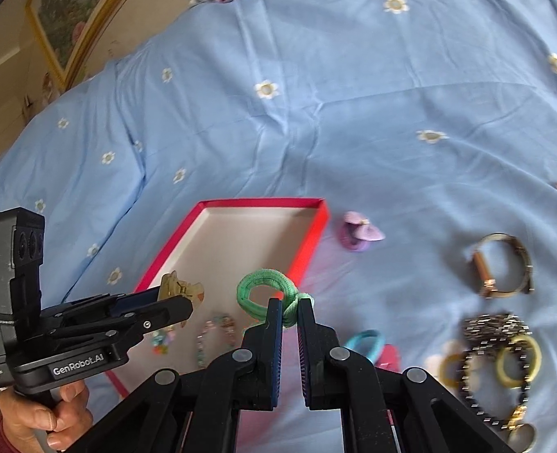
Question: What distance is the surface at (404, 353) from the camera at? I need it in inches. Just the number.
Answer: 5.9

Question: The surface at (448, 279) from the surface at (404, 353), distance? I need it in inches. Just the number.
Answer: 2.9

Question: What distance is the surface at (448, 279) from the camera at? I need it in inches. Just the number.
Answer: 6.8

